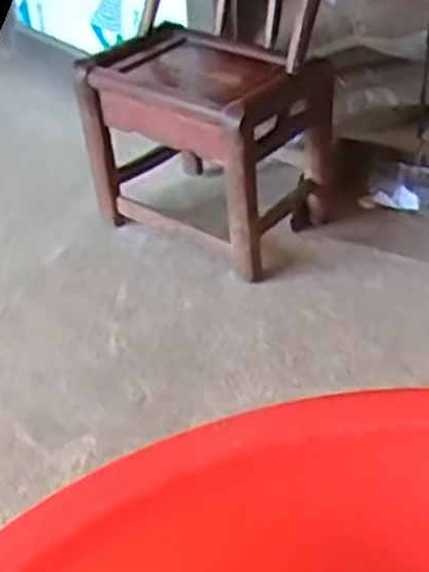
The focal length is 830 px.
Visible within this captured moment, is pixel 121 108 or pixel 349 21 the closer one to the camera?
pixel 121 108

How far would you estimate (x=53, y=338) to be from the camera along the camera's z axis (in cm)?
122.9

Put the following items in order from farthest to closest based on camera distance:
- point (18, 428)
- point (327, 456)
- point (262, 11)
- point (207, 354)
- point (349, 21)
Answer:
point (349, 21), point (262, 11), point (207, 354), point (18, 428), point (327, 456)

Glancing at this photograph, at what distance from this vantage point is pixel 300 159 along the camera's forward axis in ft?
4.722

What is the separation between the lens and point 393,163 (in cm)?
153.2

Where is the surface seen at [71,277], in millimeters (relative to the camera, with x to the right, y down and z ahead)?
(-229, -13, 1365)

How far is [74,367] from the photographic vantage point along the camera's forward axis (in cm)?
118.6

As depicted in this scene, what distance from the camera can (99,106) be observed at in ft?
4.507

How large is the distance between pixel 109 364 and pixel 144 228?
34.2cm

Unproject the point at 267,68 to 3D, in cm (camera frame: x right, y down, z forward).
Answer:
(8.4, -34.2, 132.2)

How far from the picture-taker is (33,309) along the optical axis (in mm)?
1299

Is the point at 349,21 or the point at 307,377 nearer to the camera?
the point at 307,377

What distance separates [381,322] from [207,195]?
527 millimetres

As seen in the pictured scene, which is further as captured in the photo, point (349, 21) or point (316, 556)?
point (349, 21)

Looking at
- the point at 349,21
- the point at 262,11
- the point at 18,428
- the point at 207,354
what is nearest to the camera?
the point at 18,428

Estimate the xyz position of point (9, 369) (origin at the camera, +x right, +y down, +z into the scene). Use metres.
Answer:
(-0.284, 0.117, 1.183)

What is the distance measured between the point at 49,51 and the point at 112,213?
2.220ft

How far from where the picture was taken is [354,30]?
1.604 meters

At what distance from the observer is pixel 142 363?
120.8cm

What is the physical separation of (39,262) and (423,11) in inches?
34.65

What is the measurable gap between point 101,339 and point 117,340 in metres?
0.022

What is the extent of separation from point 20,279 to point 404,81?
87.8cm

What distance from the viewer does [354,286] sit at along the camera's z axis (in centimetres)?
131.7
